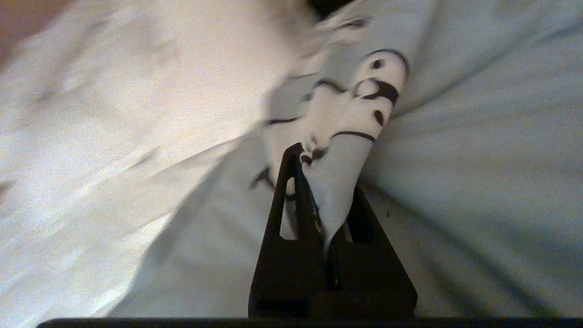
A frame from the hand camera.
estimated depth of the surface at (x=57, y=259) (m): 0.835
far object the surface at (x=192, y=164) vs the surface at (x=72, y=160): surface at (x=72, y=160)
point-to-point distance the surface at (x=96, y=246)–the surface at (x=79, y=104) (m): 0.403
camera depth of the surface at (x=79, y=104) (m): 0.827
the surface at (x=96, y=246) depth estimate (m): 0.773
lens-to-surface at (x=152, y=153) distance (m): 0.804
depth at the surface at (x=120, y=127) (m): 0.794
